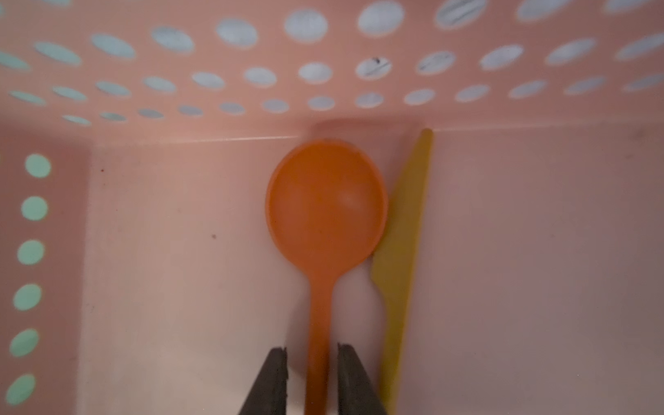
Prompt: How far does the yellow knife seen at column 401, row 263 lie from the point of view of this shot?
[A] 9.5 centimeters
[B] 4.6 centimeters
Response: [A]

Prompt: From this vantage point, how far off is the surface at column 210, row 315?
[A] 10.1 centimeters
[B] 5.4 centimeters
Response: [A]

Prompt: What's the camera depth reading for the orange spoon seen at column 325, row 203?
[A] 9.0 centimeters
[B] 1.6 centimeters
[C] 2.9 centimeters
[D] 5.1 centimeters
Response: [A]

Prompt: i need the depth for the surface at column 453, row 57
[A] 28.0 centimeters
[B] 13.8 centimeters
[C] 57.2 centimeters
[D] 6.8 centimeters
Response: [D]

